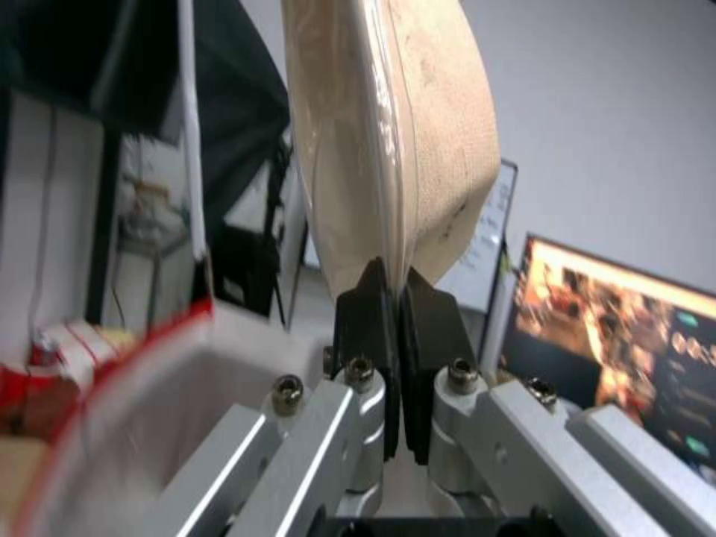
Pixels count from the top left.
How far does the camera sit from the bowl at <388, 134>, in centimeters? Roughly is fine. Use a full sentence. Along the camera's viewing axis, the bowl at <388, 134> is 12 centimeters out.
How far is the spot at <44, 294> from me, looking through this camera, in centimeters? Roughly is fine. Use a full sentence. The camera is separated from the spot at <44, 294> by 91 centimeters.
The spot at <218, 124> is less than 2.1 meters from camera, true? Yes.
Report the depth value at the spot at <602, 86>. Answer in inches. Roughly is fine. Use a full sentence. The spot at <602, 86> lies at roughly 107 inches from the camera.
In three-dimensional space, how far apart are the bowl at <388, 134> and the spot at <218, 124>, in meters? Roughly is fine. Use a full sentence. Between the bowl at <388, 134> and the spot at <218, 124>, the distance is 1.06 meters.
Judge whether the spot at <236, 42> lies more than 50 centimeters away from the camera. Yes.
